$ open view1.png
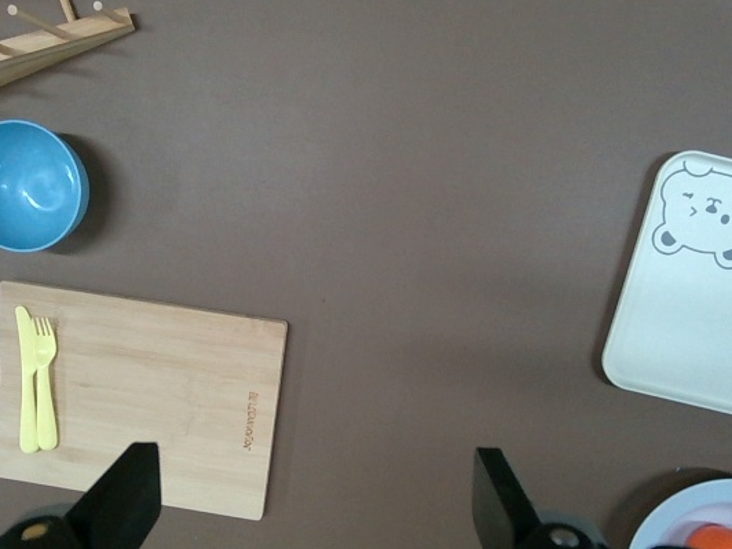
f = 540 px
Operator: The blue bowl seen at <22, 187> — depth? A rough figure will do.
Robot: approximately 572mm
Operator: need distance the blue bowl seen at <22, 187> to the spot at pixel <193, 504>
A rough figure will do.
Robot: approximately 408mm
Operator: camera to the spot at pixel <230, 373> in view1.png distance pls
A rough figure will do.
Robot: approximately 597mm
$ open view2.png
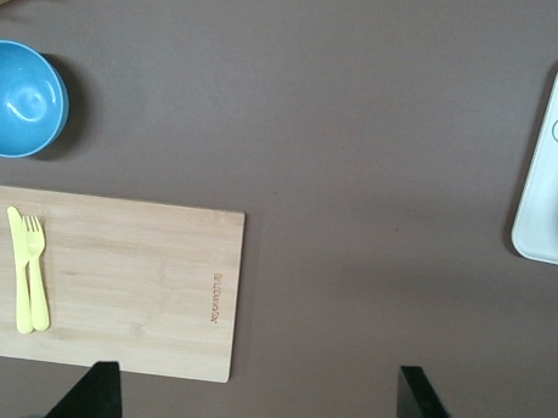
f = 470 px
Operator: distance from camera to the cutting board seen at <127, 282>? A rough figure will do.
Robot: approximately 631mm
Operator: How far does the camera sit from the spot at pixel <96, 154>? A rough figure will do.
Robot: approximately 618mm
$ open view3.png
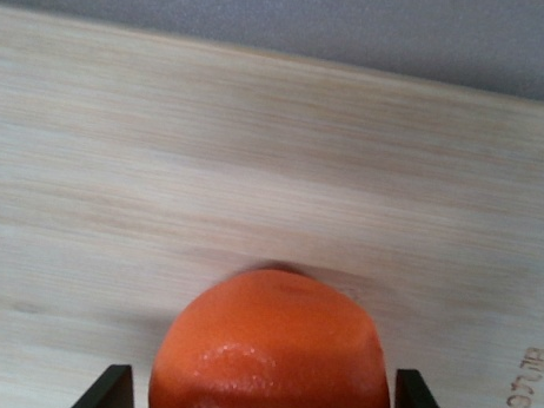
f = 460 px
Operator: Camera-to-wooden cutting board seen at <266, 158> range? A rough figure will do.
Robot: approximately 151mm
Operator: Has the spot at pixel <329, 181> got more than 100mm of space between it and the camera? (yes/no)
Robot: yes
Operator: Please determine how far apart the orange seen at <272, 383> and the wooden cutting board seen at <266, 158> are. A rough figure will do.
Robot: approximately 70mm
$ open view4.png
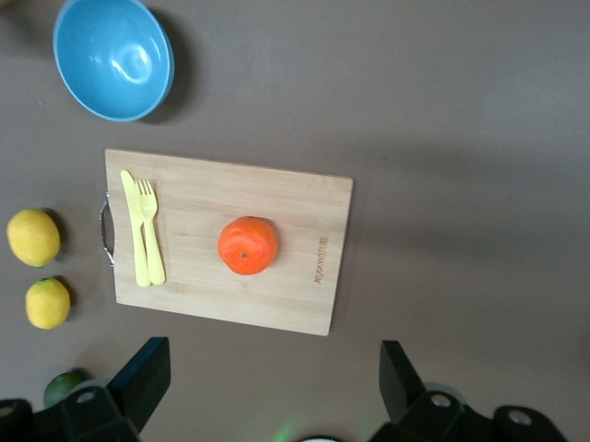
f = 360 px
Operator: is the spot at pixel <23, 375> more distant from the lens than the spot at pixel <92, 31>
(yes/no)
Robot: yes
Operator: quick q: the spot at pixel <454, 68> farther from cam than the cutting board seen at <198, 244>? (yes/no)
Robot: no
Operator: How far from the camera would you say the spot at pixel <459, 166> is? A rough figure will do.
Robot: approximately 450mm
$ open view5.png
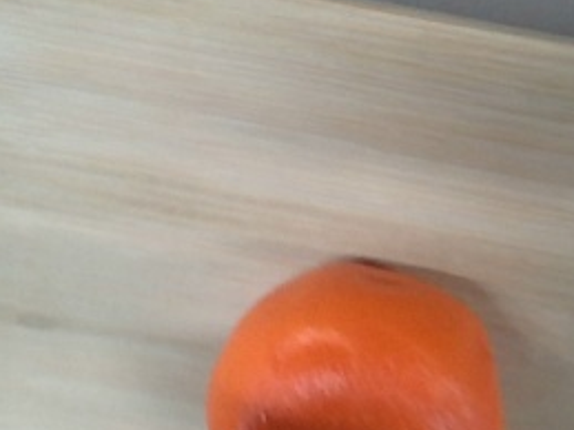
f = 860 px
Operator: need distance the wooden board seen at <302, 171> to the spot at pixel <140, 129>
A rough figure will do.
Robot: approximately 46mm
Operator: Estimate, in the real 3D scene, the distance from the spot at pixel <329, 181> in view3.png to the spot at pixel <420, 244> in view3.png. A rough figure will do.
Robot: approximately 39mm
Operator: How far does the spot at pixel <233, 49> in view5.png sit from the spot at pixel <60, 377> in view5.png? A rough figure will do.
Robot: approximately 115mm
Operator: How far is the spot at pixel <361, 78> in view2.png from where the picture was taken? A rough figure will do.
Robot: approximately 596mm
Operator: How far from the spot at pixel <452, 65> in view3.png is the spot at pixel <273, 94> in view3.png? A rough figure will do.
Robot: approximately 59mm
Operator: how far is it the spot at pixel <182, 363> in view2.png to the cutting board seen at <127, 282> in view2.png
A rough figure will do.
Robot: approximately 136mm
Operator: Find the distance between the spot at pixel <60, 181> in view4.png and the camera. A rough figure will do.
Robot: approximately 506mm
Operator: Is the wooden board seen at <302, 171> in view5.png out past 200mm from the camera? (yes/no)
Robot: yes
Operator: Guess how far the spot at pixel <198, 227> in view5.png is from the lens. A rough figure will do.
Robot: approximately 246mm
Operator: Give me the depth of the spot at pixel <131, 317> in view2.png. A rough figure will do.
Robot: approximately 639mm
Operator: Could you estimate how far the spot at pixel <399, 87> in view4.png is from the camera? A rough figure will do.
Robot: approximately 427mm
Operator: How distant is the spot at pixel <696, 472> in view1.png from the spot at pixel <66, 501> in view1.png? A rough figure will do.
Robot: approximately 747mm
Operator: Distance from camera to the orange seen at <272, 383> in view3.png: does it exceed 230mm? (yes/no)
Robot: no
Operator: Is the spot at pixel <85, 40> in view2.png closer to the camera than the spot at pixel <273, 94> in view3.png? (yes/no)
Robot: no
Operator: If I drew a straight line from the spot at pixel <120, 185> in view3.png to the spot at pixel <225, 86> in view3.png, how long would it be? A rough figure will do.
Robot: approximately 50mm
